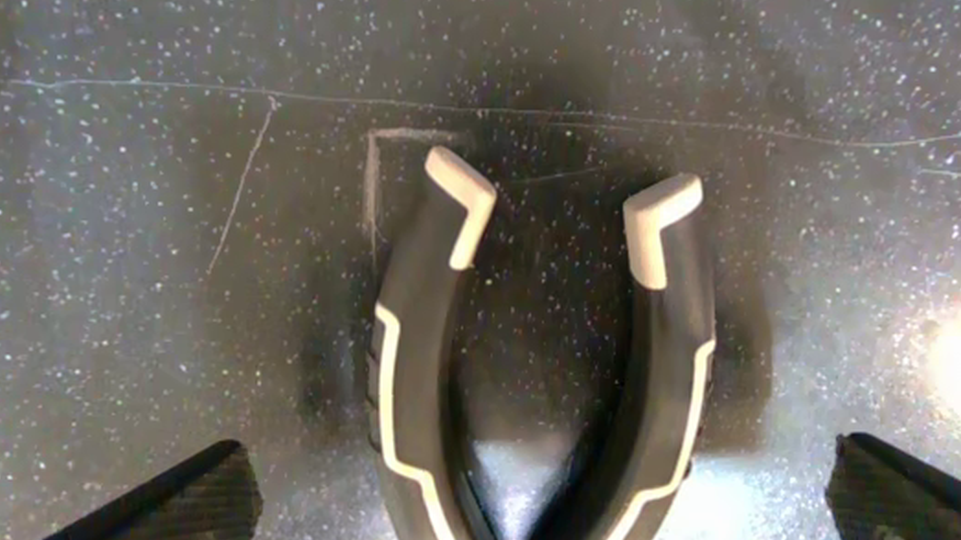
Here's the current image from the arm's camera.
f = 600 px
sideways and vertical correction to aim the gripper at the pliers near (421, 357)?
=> 0.7 inches left; 0.7 inches up
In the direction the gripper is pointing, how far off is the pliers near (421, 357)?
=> Around 0.2 inches
